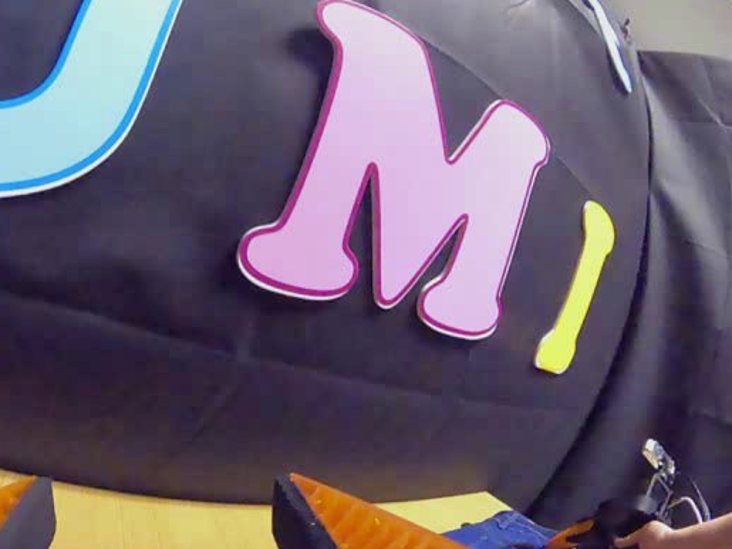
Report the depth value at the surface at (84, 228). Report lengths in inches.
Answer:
I'd say 10.5 in.
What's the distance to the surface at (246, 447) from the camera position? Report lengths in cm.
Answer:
It's roughly 41.0 cm from the lens.
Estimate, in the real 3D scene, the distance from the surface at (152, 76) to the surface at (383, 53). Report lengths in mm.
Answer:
Just about 198 mm.
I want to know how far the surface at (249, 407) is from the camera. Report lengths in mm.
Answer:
That's 392 mm.
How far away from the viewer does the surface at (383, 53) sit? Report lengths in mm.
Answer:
356 mm from the camera.
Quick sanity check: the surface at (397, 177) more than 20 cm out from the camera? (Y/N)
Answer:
Y.
